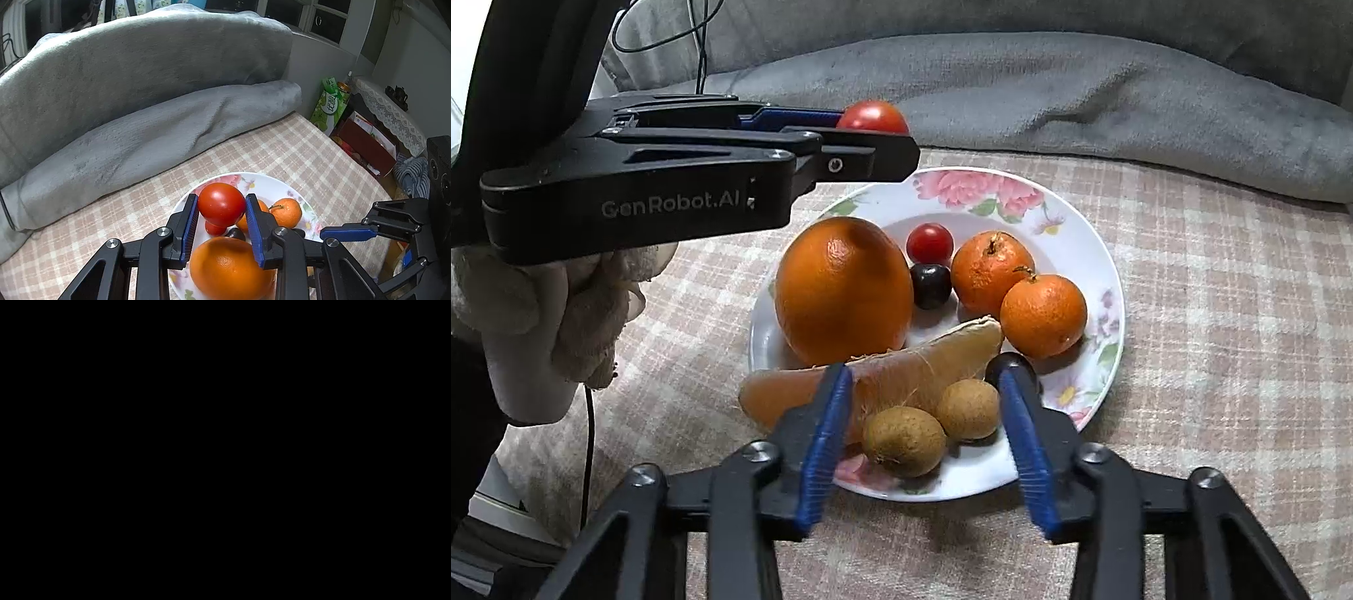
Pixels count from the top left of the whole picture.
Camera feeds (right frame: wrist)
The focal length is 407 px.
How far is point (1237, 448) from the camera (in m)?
0.133
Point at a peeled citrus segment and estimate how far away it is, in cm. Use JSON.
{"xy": [919, 360], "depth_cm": 15.8}
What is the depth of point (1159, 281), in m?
0.197
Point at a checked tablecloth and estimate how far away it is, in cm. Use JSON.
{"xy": [1235, 329], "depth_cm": 16.8}
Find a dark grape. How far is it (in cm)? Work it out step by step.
Location: (930, 285)
Edge pixels: (928, 264), (935, 310)
Size in the image = √((935 - 928)² + (310 - 264)²) = 47 px
Actual size ≈ 2.4 cm
Depth = focal length × actual size / size in the image = 407 × 2.4 / 47 = 20.8 cm
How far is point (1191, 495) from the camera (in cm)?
6.2
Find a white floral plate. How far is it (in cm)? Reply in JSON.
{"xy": [1058, 215], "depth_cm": 19.8}
